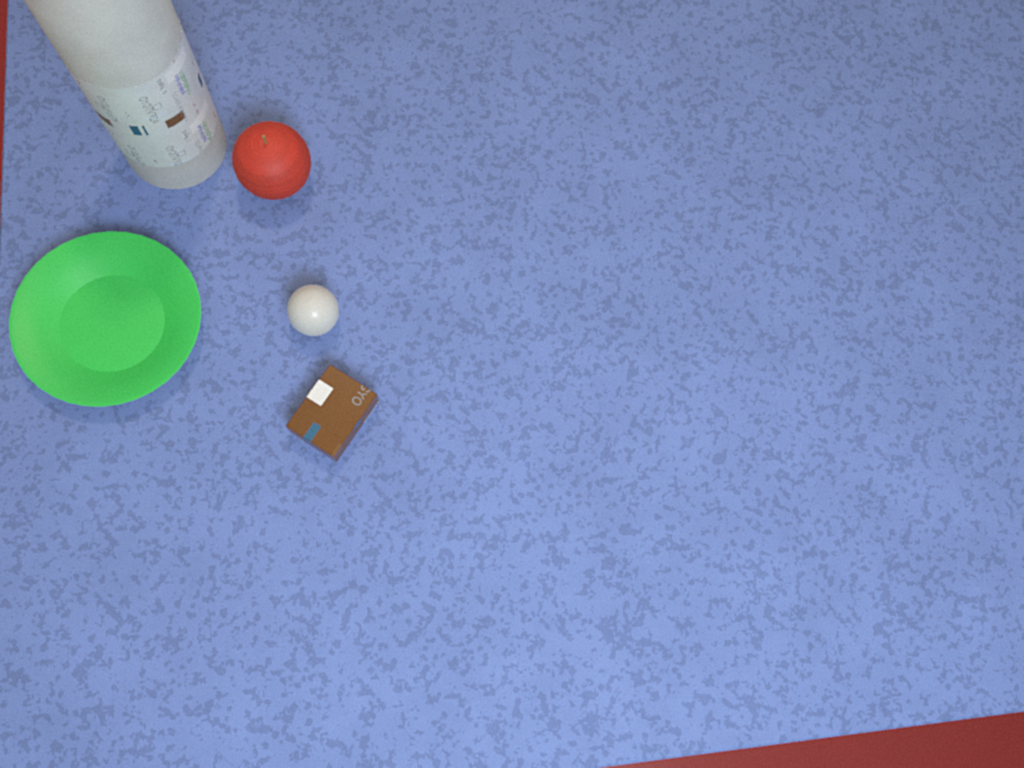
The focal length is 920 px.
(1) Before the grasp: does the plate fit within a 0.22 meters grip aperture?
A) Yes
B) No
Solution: A)
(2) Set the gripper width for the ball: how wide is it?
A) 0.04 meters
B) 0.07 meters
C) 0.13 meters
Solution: A)
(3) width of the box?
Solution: 0.05 meters.
